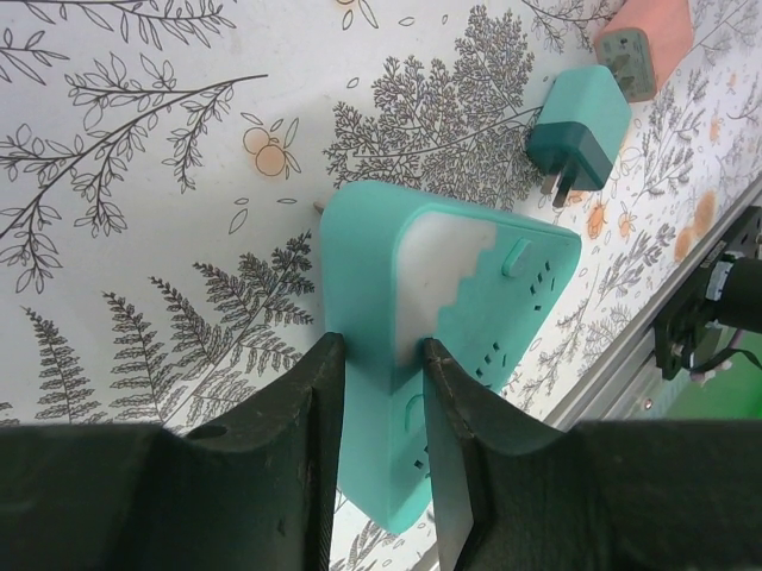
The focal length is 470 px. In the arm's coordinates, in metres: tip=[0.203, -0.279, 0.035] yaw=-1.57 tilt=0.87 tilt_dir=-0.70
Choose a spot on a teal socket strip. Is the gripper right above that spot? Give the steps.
Teal socket strip: pixel (454, 297)
Spot straight below the gripper: (380, 345)
Error right in the image ~ 0.021 m
Error up in the image ~ 0.014 m
Image right, in the arm's axes = (cos(yaw), sin(yaw)) = (cos(-1.57), sin(-1.57)) = (0.001, -1.000)
Image up, in the arm's axes = (-sin(yaw), cos(yaw)) = (1.000, 0.001)
Move = error right * image right + error up * image up = 0.021 * (0.001, -1.000) + 0.014 * (1.000, 0.001) = (0.014, -0.021) m
Target = tip + move = (0.203, -0.279) + (0.014, -0.021) = (0.217, -0.300) m
Length of the move = sqrt(0.014**2 + (-0.021)**2) = 0.025 m
Lined up (within 0.02 m)? 0.025 >= 0.02, so no
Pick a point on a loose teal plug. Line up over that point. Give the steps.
Loose teal plug: pixel (578, 125)
Spot straight below the gripper: (380, 345)
Error right in the image ~ 0.115 m
Error up in the image ~ 0.073 m
Image right, in the arm's axes = (cos(yaw), sin(yaw)) = (cos(-1.57), sin(-1.57)) = (0.001, -1.000)
Image up, in the arm's axes = (-sin(yaw), cos(yaw)) = (1.000, 0.001)
Move = error right * image right + error up * image up = 0.115 * (0.001, -1.000) + 0.073 * (1.000, 0.001) = (0.073, -0.115) m
Target = tip + move = (0.203, -0.279) + (0.073, -0.115) = (0.276, -0.394) m
Length of the move = sqrt(0.073**2 + (-0.115)**2) = 0.136 m
Lined up before the move (within 0.02 m)? 0.136 >= 0.02, so no
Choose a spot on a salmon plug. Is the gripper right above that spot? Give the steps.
Salmon plug: pixel (642, 42)
Spot straight below the gripper: (380, 345)
Error right in the image ~ 0.165 m
Error up in the image ~ 0.114 m
Image right, in the arm's axes = (cos(yaw), sin(yaw)) = (cos(-1.57), sin(-1.57)) = (0.001, -1.000)
Image up, in the arm's axes = (-sin(yaw), cos(yaw)) = (1.000, 0.001)
Move = error right * image right + error up * image up = 0.165 * (0.001, -1.000) + 0.114 * (1.000, 0.001) = (0.114, -0.165) m
Target = tip + move = (0.203, -0.279) + (0.114, -0.165) = (0.317, -0.444) m
Length of the move = sqrt(0.114**2 + (-0.165)**2) = 0.201 m
Lined up (within 0.02 m)? 0.201 >= 0.02, so no
